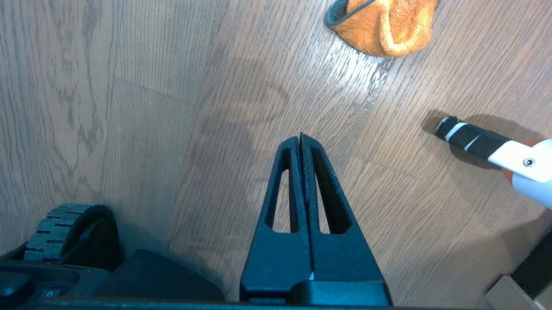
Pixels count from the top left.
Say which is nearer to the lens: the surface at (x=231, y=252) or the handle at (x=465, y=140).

The handle at (x=465, y=140).

